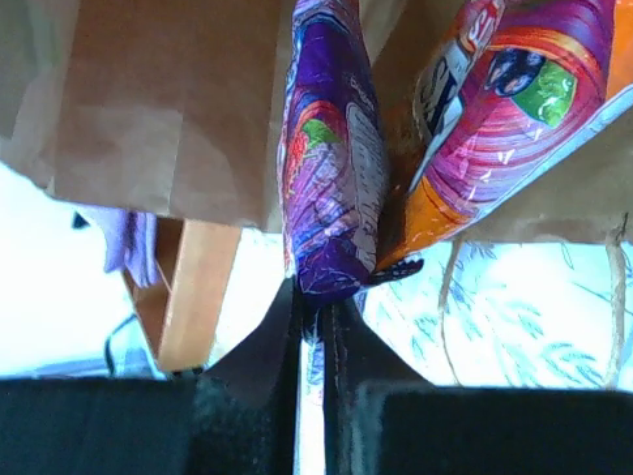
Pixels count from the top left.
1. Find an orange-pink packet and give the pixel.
column 548, row 61
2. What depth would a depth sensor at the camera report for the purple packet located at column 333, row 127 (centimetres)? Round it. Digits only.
13
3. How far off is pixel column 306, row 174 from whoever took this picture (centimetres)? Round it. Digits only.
13
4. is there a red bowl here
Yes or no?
no
